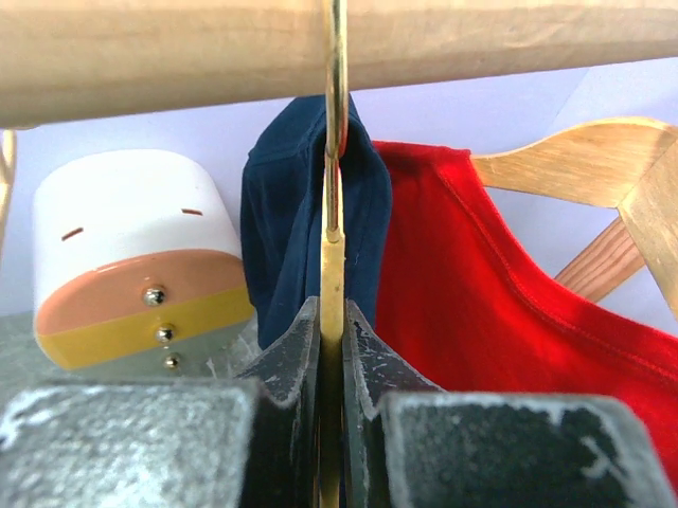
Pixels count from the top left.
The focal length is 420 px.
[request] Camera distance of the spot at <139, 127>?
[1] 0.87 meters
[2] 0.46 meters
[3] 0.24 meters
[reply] [2]
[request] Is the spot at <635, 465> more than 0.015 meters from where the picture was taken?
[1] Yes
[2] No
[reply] [1]
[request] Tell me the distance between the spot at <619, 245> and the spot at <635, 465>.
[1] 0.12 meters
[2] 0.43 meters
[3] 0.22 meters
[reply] [2]
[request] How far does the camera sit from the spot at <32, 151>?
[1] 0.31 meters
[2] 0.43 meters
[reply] [2]
